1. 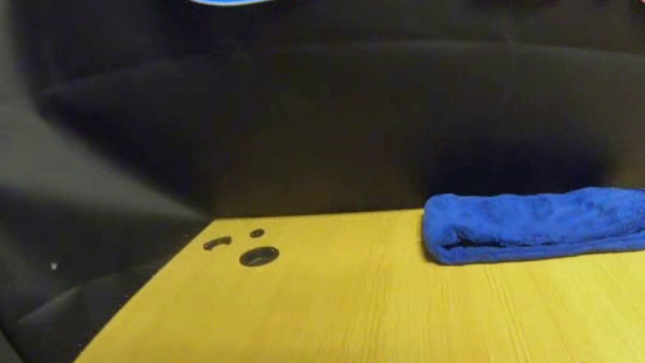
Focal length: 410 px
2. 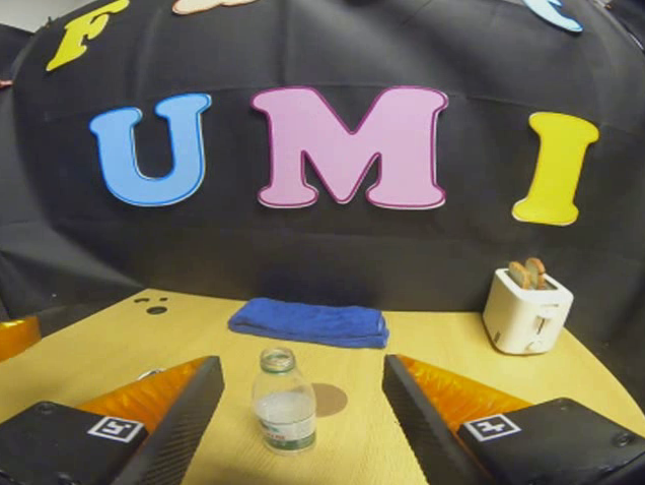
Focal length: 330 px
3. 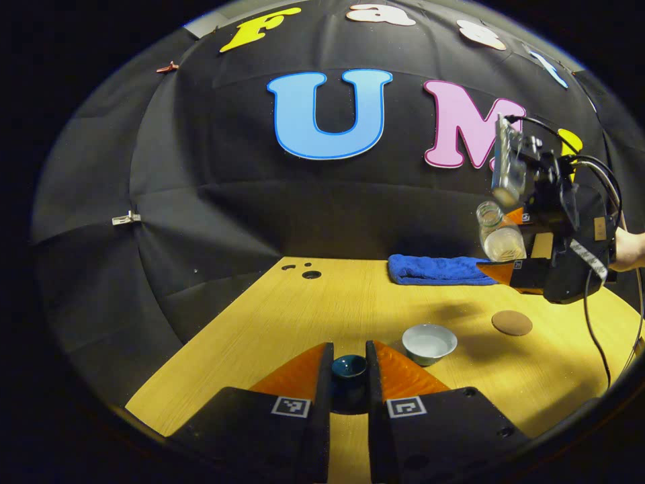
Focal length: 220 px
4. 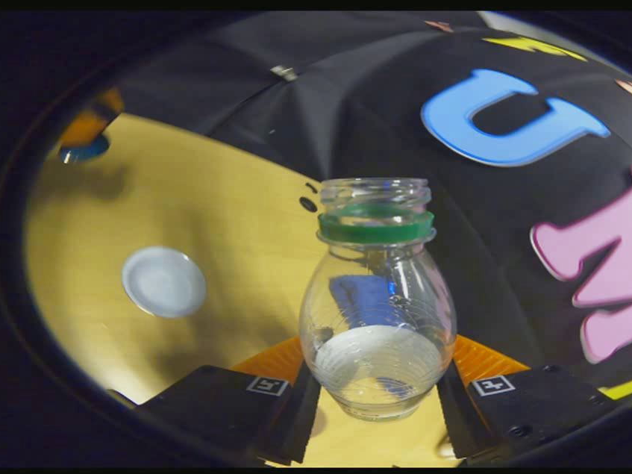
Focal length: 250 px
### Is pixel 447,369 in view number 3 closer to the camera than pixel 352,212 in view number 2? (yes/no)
yes

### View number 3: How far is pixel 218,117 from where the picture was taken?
49.9 cm

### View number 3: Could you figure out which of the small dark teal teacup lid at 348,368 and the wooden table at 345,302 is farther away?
the wooden table

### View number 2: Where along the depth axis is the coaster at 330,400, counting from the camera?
43.5 cm

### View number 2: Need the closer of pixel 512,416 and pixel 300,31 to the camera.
pixel 512,416

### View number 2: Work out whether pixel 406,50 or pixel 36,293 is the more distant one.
pixel 36,293

